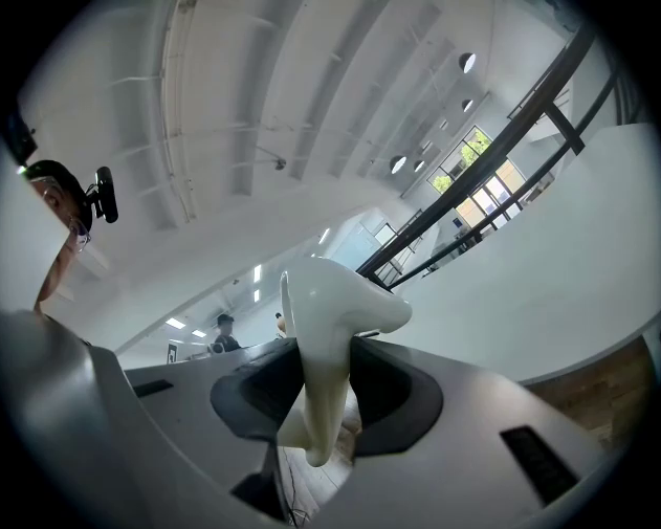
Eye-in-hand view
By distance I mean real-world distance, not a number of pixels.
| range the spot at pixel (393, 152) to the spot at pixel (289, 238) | 5.61 meters |
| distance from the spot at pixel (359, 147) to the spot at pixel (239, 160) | 3.50 meters |
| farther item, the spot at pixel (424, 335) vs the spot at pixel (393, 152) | The spot at pixel (393, 152) |
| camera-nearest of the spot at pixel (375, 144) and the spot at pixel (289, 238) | The spot at pixel (289, 238) |
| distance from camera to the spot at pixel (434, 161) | 5.13 meters |
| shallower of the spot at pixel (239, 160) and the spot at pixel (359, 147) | The spot at pixel (239, 160) |
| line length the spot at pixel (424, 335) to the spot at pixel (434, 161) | 7.55 meters |
